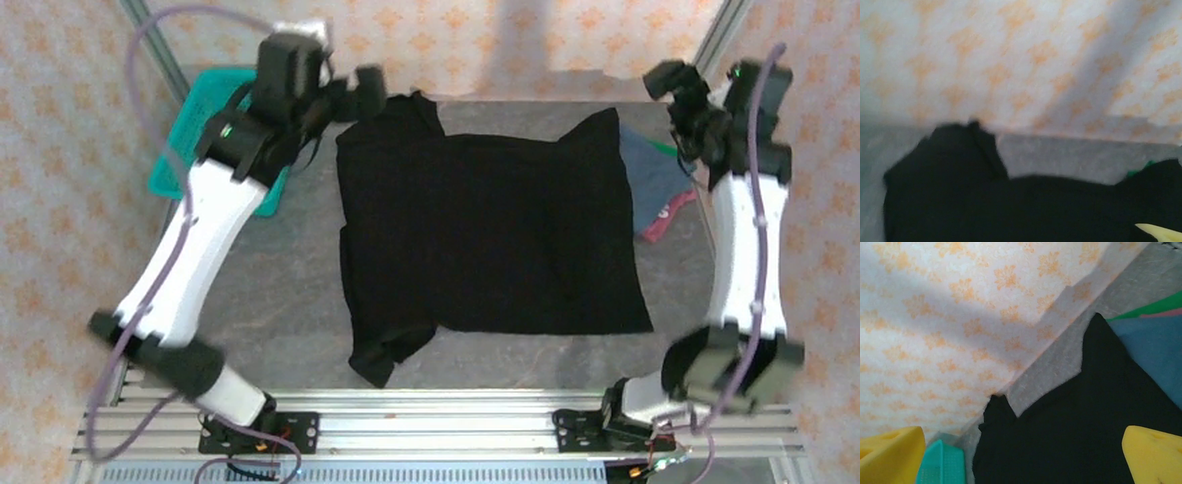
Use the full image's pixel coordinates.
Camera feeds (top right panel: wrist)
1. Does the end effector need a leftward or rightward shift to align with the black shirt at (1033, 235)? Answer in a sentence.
From the hand's current position, the black shirt at (1033, 235) is to the right.
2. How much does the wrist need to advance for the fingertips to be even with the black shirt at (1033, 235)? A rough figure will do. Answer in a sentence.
To be level with the black shirt at (1033, 235), the gripper must still advance 30 cm.
